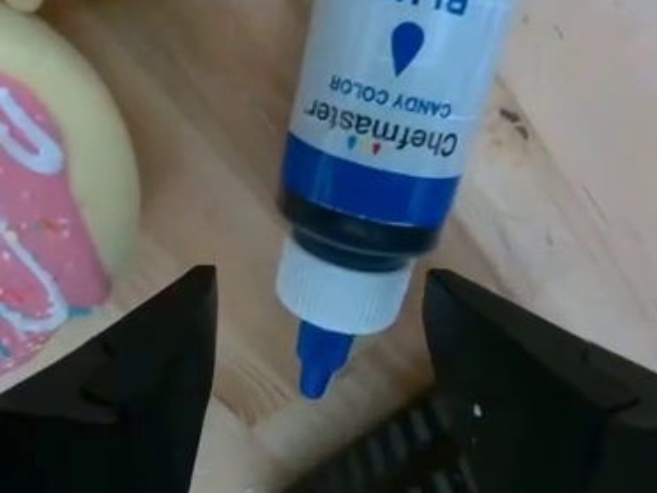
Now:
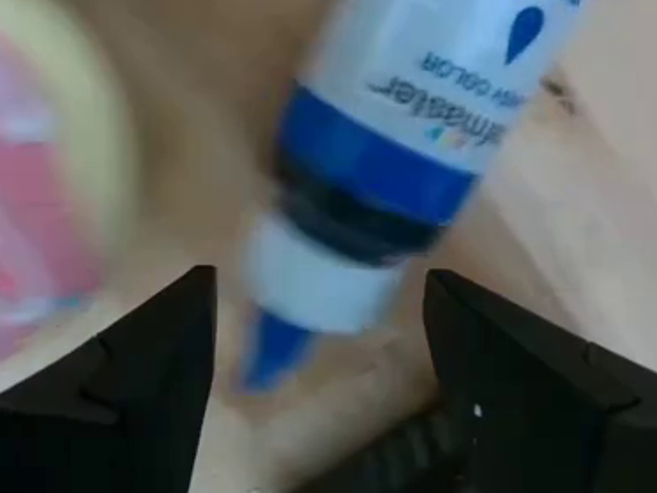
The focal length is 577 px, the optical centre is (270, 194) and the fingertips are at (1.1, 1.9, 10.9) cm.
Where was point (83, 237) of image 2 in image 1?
[92, 252]
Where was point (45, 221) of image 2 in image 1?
[57, 239]
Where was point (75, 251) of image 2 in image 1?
[85, 265]
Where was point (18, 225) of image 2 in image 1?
[33, 243]
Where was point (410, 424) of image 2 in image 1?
[392, 423]
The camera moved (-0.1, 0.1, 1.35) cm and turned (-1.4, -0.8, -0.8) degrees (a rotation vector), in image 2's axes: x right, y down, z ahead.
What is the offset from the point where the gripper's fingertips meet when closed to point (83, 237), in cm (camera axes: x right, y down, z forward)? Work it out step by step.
In image 1: (92, 252)
Lens distortion: small
Corrected for the turn = (92, 252) rotated by (1.4, 0.8, 0.8) degrees = (100, 235)
Parallax in x = 100 − 83 = 17 px
Pixels from centre = 100 − 270 = -170 px
Depth = (focal length × move right − pixels from centre × move ahead) ÷ parallax = (577 × (-0.1) − (-170) × 1.35) ÷ 17 = (-57.7 − (-229.5)) ÷ 17 = 171.8 ÷ 17 = 10.1 cm
Right of the camera = (x − centre x) × depth ÷ focal length = (83 − 270) × 10.1 ÷ 577 = -3.3 cm
Down from the camera = (y − centre y) × depth ÷ focal length = (237 − 194) × 10.1 ÷ 577 = 0.8 cm
Offset = (right, down, depth) − fingertips = (-3.3, 0.8, 10.1) − (1.1, 1.9, 10.9) = (-4.4, -1.1, -0.8) cm
Between the fingers? maybe
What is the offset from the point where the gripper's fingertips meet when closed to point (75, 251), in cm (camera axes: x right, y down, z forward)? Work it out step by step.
In image 1: (85, 265)
Lens distortion: small, but the shift is too small to rely on once the turn is undone
Depth by eye ≈ 9.3 cm
Right of the camera = (x − centre x) × depth ÷ focal length = (75 − 270) × 9.3 ÷ 577 = -3.1 cm
Down from the camera = (y − centre y) × depth ÷ focal length = (251 − 194) × 9.3 ÷ 577 = 0.9 cm
Offset = (right, down, depth) − fingertips = (-3.1, 0.9, 9.3) − (1.1, 1.9, 10.9) = (-4.2, -1.0, -1.6) cm
Between the fingers? maybe
